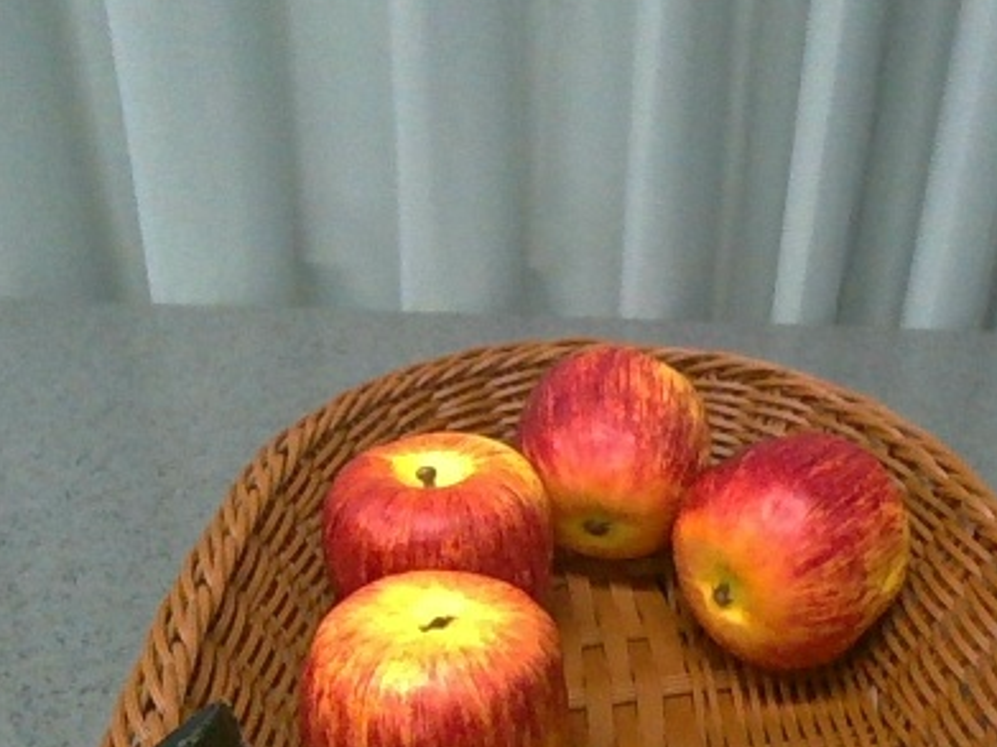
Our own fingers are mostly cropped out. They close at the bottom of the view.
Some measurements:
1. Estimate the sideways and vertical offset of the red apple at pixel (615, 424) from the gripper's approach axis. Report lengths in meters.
Aligning the claw with the red apple at pixel (615, 424) in the gripper's own frame takes 0.010 m right and 0.078 m down.
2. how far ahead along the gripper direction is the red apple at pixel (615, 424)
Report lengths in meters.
The red apple at pixel (615, 424) is 0.232 m ahead.
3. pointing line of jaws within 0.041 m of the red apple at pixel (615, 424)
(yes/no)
No
